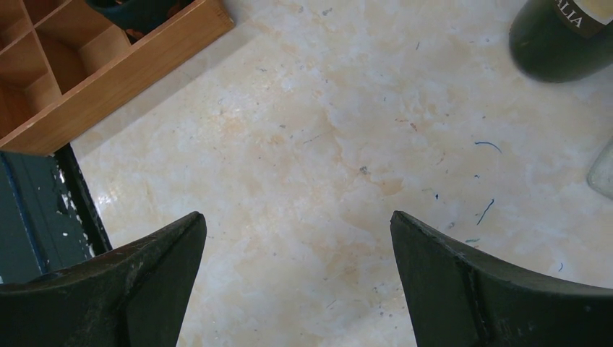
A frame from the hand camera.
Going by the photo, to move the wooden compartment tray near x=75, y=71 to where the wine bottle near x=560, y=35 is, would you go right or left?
right
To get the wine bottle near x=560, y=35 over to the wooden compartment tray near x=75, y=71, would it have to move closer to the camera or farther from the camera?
farther
